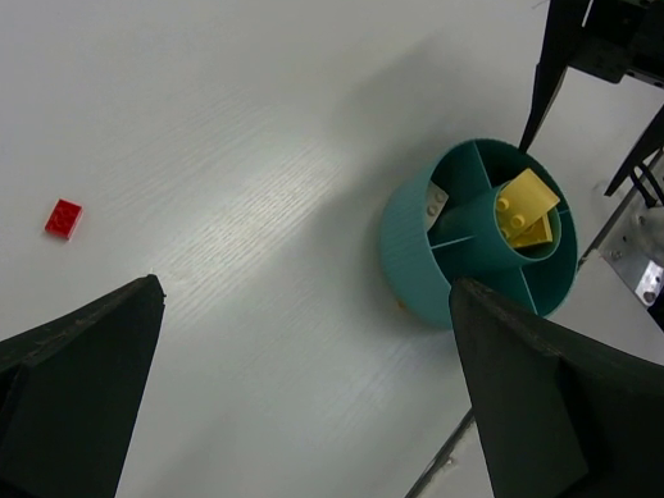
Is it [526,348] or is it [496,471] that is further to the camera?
[496,471]

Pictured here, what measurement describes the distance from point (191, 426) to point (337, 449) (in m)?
0.11

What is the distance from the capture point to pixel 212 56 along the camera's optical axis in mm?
426

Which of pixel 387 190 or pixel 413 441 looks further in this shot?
pixel 387 190

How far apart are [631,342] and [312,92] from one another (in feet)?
1.37

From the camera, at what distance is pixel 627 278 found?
1.799ft

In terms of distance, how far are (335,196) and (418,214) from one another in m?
0.10

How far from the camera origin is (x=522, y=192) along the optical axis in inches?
13.80

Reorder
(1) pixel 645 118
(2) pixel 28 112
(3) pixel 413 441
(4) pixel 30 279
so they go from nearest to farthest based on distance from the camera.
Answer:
(4) pixel 30 279, (2) pixel 28 112, (3) pixel 413 441, (1) pixel 645 118

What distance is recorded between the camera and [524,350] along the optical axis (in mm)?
95

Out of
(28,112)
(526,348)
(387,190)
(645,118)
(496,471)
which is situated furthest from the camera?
(645,118)

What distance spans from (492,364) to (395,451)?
32.7cm

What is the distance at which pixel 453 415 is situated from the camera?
43.7 centimetres

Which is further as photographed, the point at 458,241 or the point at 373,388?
the point at 373,388

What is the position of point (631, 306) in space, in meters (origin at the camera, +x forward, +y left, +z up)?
(0.543, -0.322, -0.062)

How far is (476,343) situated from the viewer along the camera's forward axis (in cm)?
12.6

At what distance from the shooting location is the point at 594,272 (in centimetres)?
53.5

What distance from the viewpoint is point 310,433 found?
388mm

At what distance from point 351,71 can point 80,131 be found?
9.81 inches

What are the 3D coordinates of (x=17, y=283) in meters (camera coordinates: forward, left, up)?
(0.335, 0.212, -0.023)

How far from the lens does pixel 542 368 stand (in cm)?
8.7

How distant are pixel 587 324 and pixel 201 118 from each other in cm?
42.4

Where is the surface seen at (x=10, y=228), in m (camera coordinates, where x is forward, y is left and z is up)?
(0.340, 0.221, 0.014)
